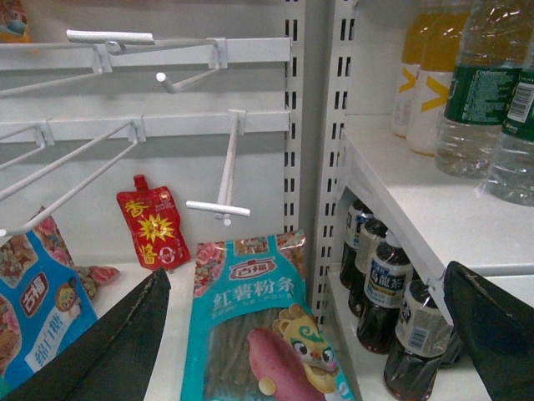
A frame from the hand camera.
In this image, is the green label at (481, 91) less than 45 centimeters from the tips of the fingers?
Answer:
Yes.
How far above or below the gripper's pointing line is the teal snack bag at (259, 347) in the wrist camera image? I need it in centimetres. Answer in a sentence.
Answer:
Viewed through the wrist-mounted camera, the teal snack bag at (259, 347) is displaced vertically from the gripper's boresight by 28.5 centimeters down.
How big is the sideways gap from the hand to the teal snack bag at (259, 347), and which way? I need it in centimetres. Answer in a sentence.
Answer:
For the fingers to line up with the teal snack bag at (259, 347), the hand should shift 2.6 centimeters left.
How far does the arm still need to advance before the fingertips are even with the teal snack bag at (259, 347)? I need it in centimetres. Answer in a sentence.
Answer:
Along the gripper's pointing direction, the teal snack bag at (259, 347) lies ahead of the fingertips by 19.1 centimeters.
